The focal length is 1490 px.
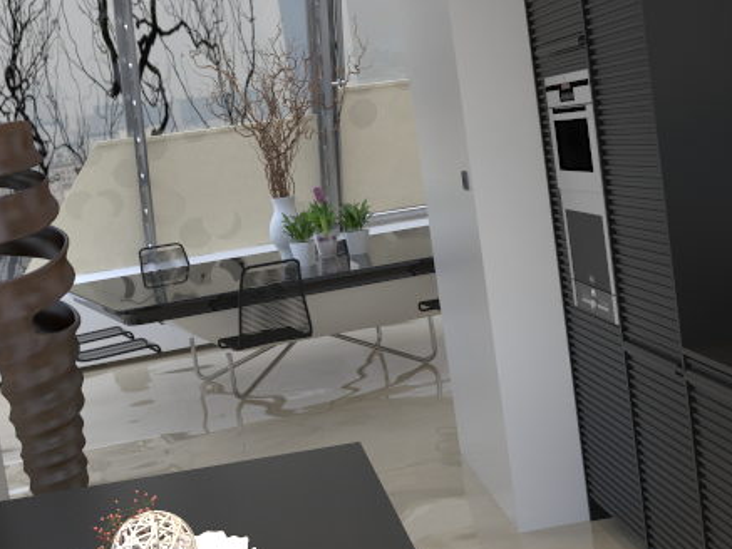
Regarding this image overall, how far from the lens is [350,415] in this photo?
27.1 ft

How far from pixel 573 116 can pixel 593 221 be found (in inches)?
13.7

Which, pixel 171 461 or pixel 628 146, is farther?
pixel 171 461

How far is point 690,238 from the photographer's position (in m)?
4.03

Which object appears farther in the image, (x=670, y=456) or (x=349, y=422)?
(x=349, y=422)

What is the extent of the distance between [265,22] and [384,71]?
1.12 meters

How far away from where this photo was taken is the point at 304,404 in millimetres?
8850

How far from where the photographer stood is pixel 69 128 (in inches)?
459

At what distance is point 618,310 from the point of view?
4665mm

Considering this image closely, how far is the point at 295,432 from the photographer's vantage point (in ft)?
26.3

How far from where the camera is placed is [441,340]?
10.6 meters

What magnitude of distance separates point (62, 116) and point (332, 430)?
4.75m

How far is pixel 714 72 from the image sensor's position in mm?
4000

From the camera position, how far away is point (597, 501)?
5.39 m

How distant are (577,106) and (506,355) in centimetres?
107

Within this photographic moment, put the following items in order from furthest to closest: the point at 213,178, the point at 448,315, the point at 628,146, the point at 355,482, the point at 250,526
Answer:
the point at 213,178
the point at 448,315
the point at 628,146
the point at 355,482
the point at 250,526

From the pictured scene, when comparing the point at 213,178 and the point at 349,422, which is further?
the point at 213,178

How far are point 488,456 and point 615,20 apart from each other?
7.64ft

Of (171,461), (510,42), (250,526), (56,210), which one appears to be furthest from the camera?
(171,461)

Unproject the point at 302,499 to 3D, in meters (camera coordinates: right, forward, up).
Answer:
(-0.13, 2.96, -0.45)

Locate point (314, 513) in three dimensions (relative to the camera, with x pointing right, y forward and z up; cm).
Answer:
(-10, 284, -46)

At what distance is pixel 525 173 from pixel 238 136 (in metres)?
6.93

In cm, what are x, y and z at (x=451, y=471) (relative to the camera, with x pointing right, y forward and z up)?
(38, 664, -88)
